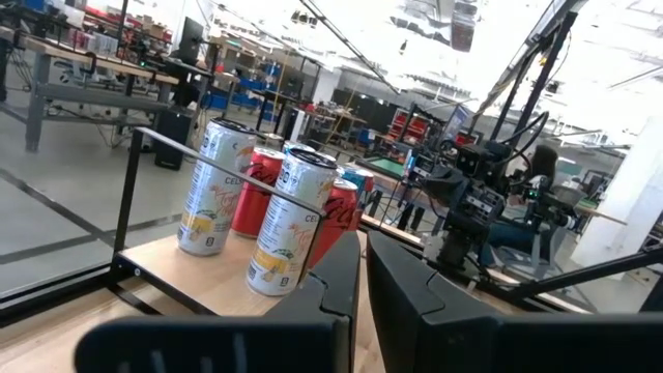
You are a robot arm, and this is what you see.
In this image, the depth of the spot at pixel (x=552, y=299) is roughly 75 cm.
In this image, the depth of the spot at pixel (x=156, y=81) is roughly 371 cm.
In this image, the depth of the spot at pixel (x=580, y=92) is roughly 420 cm.
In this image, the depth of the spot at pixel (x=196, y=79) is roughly 428 cm.
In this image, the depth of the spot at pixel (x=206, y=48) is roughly 479 cm.
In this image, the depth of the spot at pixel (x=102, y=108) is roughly 386 cm.
